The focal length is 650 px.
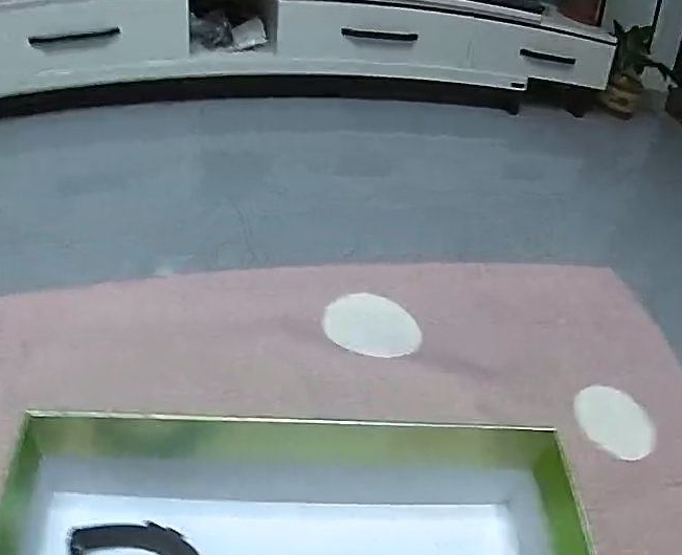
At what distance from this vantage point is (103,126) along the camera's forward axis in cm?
162.4

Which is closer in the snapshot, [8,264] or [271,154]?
[8,264]

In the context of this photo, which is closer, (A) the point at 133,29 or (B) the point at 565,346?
(B) the point at 565,346

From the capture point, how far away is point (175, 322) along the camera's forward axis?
444mm

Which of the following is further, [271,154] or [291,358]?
[271,154]

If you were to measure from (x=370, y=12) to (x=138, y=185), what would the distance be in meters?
0.854

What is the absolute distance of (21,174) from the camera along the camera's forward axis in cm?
140.0

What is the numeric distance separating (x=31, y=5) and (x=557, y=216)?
4.687 feet

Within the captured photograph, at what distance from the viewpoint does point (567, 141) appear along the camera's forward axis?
2058 mm

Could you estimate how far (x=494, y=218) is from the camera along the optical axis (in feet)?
5.121

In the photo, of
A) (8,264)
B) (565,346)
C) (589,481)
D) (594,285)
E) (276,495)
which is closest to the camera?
(276,495)

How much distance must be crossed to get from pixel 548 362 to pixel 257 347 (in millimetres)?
226

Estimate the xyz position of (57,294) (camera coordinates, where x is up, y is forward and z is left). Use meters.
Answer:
(-0.008, 0.443, 0.208)

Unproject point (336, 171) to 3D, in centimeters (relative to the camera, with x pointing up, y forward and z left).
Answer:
(26.2, 158.8, 0.4)

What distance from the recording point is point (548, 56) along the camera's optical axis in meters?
2.005

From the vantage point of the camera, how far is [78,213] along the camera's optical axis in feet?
4.270

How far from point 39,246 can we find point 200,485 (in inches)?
40.77

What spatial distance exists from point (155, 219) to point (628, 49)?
2.032 metres

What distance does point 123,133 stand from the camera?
5.264ft

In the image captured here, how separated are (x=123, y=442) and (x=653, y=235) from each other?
175.6 cm

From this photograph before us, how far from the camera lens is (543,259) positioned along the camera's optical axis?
57.64 inches

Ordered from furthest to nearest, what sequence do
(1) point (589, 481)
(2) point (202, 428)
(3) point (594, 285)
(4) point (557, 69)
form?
(4) point (557, 69) > (3) point (594, 285) > (1) point (589, 481) > (2) point (202, 428)

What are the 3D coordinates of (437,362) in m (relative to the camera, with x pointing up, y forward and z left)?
(-0.058, 0.459, -0.070)
